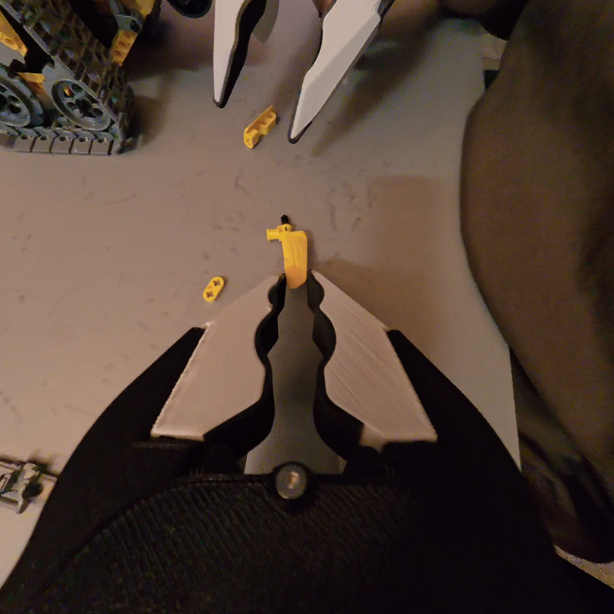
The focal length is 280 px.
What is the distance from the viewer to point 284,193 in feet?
0.620

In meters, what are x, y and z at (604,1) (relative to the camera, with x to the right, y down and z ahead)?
(0.148, -0.153, 0.144)

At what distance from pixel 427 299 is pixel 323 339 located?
10.1 cm

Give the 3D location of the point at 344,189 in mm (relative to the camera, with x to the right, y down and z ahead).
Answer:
(26, -82, 195)

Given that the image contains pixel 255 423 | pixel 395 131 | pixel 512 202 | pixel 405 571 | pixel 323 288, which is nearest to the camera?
pixel 405 571

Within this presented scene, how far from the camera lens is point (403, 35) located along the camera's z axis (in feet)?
0.829

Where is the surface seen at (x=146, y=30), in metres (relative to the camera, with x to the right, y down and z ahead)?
(-0.130, -0.223, 0.218)

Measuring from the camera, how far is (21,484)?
12.1cm

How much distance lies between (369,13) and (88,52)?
15.0 cm

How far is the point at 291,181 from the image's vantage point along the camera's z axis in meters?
0.193

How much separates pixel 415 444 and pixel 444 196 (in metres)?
0.189

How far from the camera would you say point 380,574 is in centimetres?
4.3

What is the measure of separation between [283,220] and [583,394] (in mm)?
178

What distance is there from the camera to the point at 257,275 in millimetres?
169

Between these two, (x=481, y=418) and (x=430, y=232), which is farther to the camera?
(x=430, y=232)

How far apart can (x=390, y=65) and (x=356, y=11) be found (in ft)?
0.455

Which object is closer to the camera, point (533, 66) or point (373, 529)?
point (373, 529)

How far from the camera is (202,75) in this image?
0.215 m

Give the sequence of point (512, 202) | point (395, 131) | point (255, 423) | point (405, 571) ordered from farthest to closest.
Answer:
point (395, 131) > point (512, 202) > point (255, 423) > point (405, 571)

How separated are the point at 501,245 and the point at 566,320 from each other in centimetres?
5.3

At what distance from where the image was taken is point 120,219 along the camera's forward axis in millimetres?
170

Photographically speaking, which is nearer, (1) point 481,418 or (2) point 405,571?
(2) point 405,571

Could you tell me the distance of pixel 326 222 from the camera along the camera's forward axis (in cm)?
18.5
